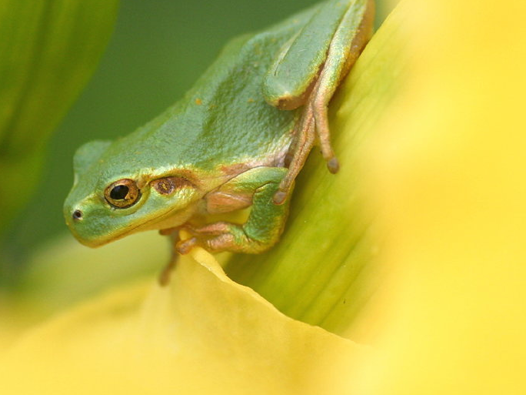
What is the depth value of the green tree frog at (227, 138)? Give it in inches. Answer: 4.8
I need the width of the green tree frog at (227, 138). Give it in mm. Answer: 14
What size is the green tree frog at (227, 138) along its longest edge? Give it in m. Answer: 0.032
